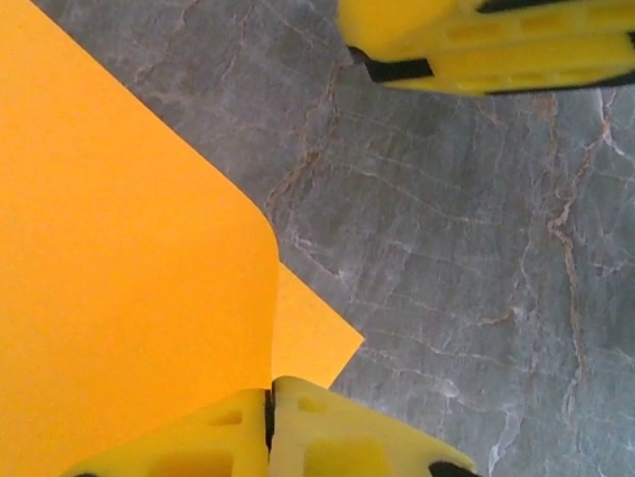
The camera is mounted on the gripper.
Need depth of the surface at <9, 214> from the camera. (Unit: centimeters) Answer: 12.6
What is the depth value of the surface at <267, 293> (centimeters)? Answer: 14.3
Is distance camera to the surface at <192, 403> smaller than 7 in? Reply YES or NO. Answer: YES
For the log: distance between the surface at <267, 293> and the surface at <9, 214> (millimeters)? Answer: 71
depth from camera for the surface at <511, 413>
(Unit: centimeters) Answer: 15.9
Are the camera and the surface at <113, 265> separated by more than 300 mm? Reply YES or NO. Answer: NO
